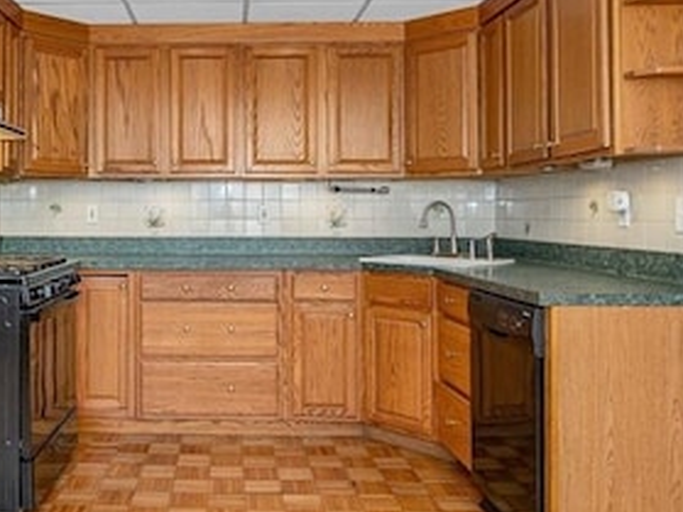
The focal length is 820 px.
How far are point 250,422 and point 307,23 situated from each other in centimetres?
213

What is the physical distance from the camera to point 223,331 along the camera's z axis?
13.7 ft

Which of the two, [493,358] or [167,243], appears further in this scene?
[167,243]

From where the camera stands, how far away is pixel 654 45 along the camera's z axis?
289cm

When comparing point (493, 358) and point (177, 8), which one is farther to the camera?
point (177, 8)

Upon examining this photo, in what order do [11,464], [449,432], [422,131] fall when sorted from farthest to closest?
[422,131] > [449,432] > [11,464]

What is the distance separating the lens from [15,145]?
12.7ft

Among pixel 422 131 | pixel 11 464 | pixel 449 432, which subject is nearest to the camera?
pixel 11 464

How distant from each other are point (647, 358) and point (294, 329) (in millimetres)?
1903

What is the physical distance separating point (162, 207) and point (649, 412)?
292 centimetres

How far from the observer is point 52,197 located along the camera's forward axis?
465 cm

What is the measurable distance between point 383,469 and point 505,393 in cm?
99

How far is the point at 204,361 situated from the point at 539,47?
2137 mm

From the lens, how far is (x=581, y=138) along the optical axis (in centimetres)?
314

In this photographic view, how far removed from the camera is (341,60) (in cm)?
449

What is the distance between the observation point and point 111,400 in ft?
13.5

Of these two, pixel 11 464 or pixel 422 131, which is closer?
pixel 11 464

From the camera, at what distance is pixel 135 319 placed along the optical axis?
4.09 m

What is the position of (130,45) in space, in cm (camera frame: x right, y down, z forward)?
(-114, -114, 431)

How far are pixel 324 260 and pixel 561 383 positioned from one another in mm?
1906

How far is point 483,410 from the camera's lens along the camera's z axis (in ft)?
10.8

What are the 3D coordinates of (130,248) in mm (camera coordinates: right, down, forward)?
(-1248, -41, 4748)

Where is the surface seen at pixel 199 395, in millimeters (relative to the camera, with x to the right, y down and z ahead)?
(-730, 710, 4169)
